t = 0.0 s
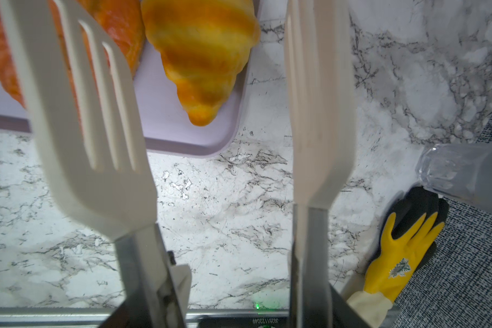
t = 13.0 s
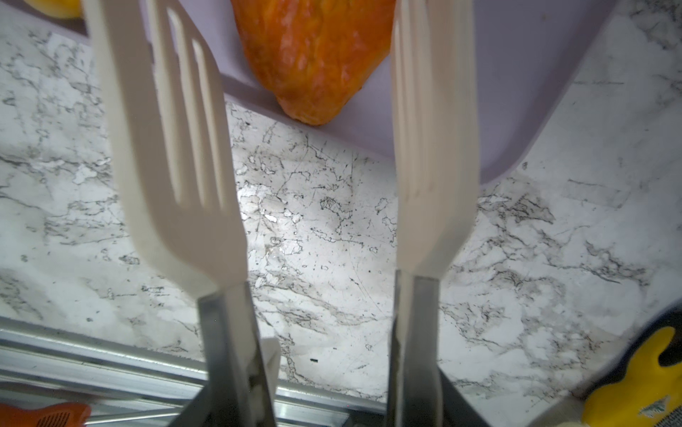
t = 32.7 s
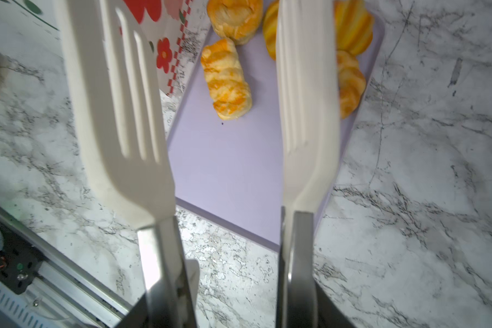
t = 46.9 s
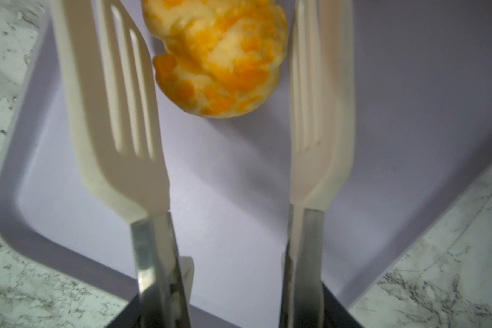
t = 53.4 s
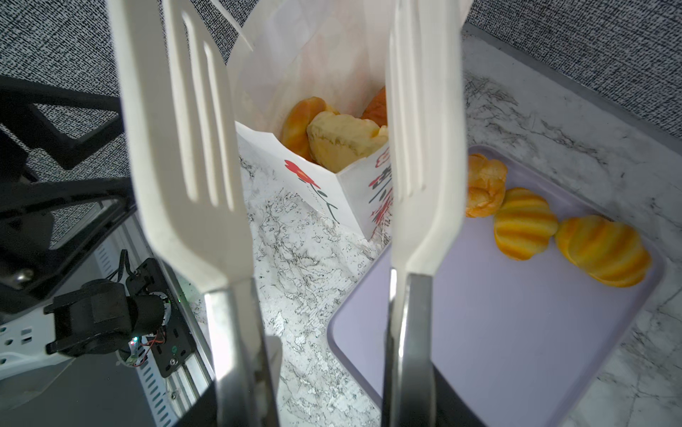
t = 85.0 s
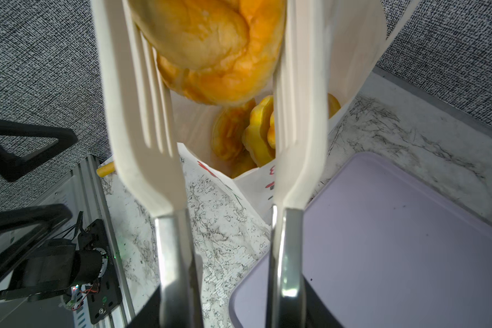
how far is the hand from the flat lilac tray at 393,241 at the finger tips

32.9 cm

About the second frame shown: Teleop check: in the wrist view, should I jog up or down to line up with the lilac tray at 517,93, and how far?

up by 8.1 cm

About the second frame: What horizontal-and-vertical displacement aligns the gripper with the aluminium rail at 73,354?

left by 18.8 cm; down by 7.9 cm

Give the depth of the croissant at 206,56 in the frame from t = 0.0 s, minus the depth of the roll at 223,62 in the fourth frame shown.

5.0 cm

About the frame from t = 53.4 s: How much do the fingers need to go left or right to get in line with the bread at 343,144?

right by 0.9 cm

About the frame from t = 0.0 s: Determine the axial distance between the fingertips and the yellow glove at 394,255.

11.9 cm

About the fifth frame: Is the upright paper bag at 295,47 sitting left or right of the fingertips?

left

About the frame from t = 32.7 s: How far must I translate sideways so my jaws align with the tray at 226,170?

left by 2.0 cm

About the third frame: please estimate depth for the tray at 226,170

30.4 cm

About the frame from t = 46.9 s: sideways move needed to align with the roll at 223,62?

left by 0.7 cm

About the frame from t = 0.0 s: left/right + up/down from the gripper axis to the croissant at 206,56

left by 2.2 cm; up by 9.0 cm

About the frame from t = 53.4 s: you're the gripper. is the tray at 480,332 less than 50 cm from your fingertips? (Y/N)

Y

